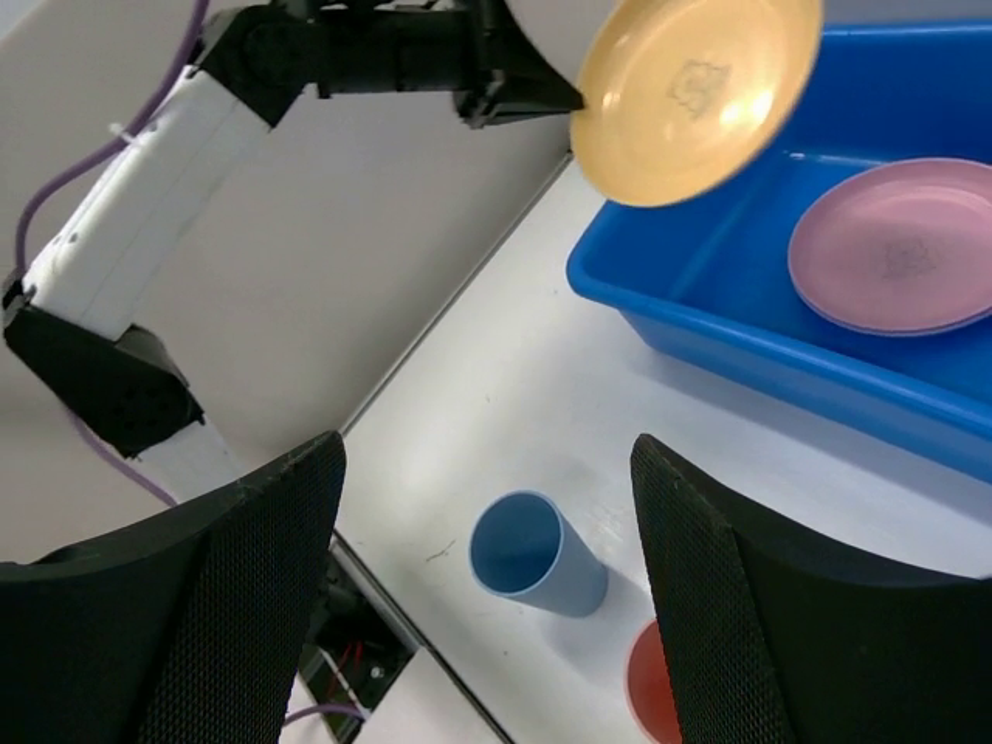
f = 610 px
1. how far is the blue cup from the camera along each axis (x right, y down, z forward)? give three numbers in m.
0.018, 0.171, 0.549
